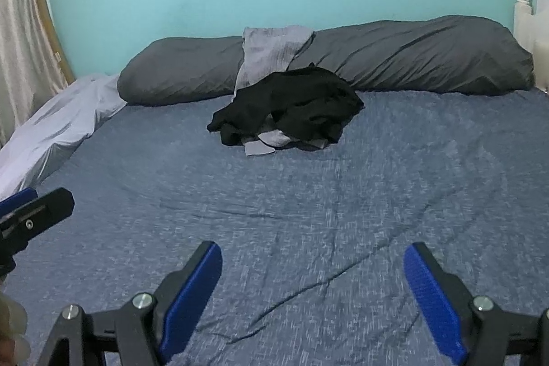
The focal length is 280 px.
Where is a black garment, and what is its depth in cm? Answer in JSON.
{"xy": [310, 102], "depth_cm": 78.7}
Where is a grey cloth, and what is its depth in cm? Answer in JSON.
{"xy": [312, 347], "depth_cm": 35.5}
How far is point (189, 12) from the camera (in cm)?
108.6
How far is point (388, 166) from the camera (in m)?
0.659
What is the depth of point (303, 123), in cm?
72.5
